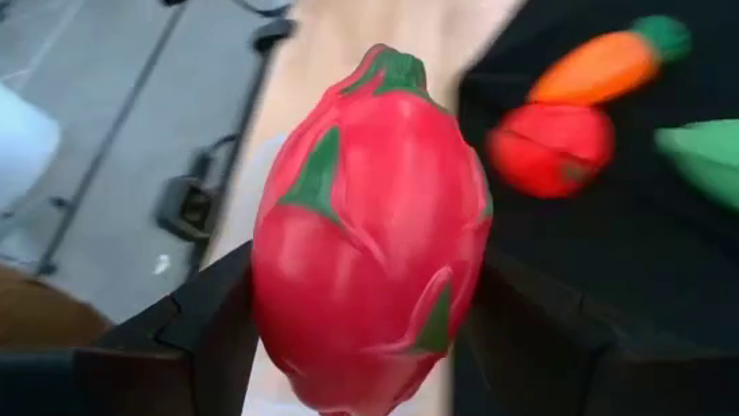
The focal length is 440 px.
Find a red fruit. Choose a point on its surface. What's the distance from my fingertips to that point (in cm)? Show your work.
Where the fingertips would meet: at (366, 258), depth ≈ 10.9 cm
Red fruit: at (552, 138), depth ≈ 24.9 cm
Forward = object depth - fingertip depth = 24.9 - 10.9 = 14.0 cm
Right of the fingertips ≈ 11.9 cm
Down from the fingertips ≈ -4.3 cm
Distance = √(forward² + right² + down²) = √(14.0² + 11.9² + (-4.3)²) = 18.9 cm
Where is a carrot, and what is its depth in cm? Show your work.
Location: (616, 61)
Edge pixels: (595, 39), (622, 92)
Size in pixels = √((622 - 595)² + (92 - 39)²) = 59 px
True size ≈ 3.8 cm
Depth = focal length · true size / size in pixels = 440 · 3.8 / 59 = 28.3 cm
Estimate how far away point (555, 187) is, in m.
0.26
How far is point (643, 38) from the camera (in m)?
0.27
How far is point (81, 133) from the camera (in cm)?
244.9
